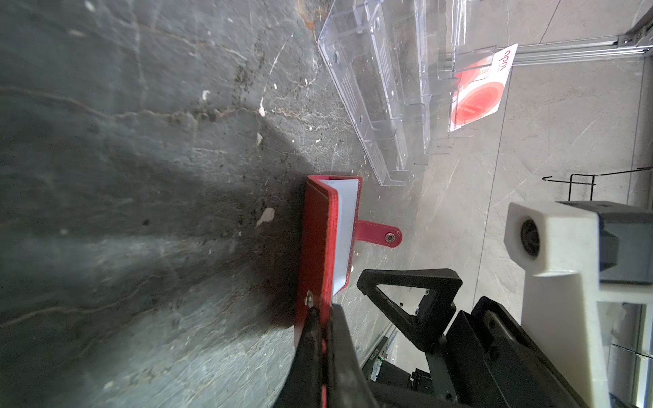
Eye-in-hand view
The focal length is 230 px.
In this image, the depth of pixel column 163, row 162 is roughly 77 mm.
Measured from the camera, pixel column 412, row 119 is 229 mm away.
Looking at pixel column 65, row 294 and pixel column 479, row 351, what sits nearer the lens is pixel column 65, row 294.
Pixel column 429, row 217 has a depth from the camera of 703 mm.
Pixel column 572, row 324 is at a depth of 106 mm.
